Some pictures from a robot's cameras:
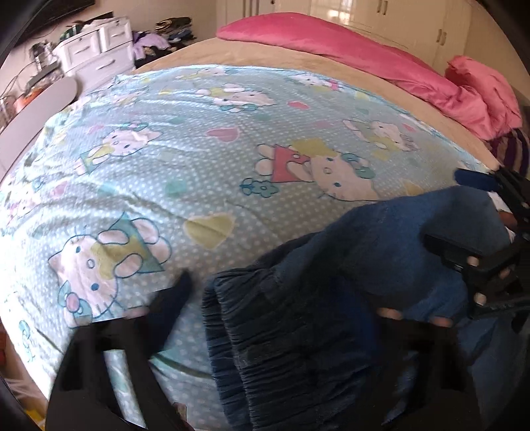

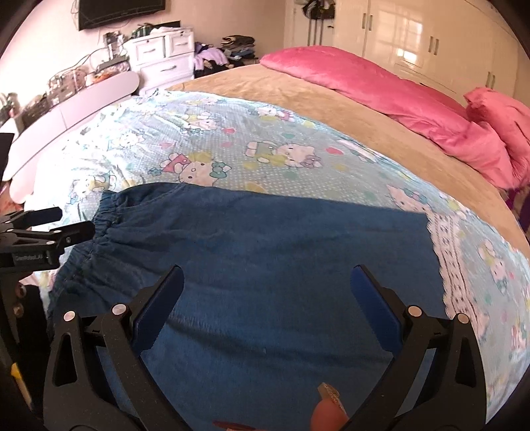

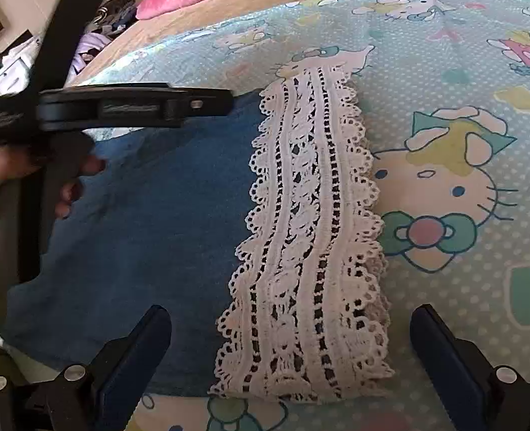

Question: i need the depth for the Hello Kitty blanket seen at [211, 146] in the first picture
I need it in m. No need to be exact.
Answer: About 0.20 m.

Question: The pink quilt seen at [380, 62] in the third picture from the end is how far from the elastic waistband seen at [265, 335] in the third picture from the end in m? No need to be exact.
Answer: About 0.85 m.

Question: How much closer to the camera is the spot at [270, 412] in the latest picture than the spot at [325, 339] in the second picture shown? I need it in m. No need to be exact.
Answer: 0.03 m.

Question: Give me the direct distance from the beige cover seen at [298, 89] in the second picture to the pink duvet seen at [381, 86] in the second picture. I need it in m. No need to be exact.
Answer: About 0.34 m.

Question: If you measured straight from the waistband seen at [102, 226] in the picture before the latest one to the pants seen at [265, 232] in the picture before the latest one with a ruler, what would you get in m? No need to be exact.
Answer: About 0.20 m.

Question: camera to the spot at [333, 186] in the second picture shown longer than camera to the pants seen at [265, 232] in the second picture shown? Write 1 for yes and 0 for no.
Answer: 1

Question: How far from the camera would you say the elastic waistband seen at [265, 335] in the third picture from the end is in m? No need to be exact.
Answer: About 0.09 m.

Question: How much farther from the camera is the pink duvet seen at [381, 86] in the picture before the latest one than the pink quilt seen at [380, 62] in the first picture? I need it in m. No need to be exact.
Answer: 0.11 m.

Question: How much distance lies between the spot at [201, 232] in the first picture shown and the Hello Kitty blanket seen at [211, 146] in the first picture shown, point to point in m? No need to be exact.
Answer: About 0.10 m.

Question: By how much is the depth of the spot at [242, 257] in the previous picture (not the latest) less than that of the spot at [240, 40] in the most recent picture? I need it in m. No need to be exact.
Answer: 0.20 m.

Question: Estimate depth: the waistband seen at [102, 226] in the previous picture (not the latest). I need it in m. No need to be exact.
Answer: About 0.19 m.

